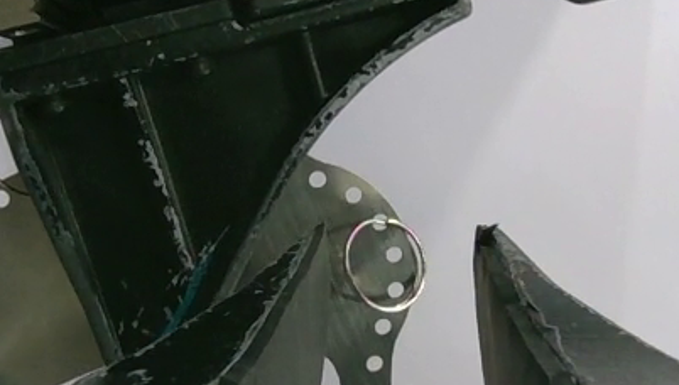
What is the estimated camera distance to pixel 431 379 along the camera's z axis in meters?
0.771

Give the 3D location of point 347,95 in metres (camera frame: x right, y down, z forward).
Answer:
(0.002, -0.021, 0.159)

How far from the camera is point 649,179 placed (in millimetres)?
799

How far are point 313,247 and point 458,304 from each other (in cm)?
67.7

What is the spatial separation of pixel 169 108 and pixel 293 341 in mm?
73

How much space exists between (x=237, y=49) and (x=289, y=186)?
0.038 m

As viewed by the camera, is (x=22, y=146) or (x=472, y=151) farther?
(x=472, y=151)

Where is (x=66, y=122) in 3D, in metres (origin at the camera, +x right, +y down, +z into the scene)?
(-0.055, -0.014, 0.154)

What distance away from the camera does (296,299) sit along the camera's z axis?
0.108m

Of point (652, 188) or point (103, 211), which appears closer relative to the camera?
point (103, 211)

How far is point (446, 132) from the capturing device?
0.819 metres

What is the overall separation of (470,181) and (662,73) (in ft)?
0.871

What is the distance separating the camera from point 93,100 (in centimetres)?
15.3

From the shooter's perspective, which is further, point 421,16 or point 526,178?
point 526,178

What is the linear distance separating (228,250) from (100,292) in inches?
1.13

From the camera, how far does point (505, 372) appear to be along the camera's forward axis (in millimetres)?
100

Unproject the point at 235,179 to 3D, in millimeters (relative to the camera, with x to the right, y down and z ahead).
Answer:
(-23, -3, 165)

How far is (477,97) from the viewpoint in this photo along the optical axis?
82.4 centimetres

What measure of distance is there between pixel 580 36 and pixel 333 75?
74.5 cm

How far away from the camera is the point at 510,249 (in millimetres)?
127

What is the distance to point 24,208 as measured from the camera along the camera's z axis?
0.177 m
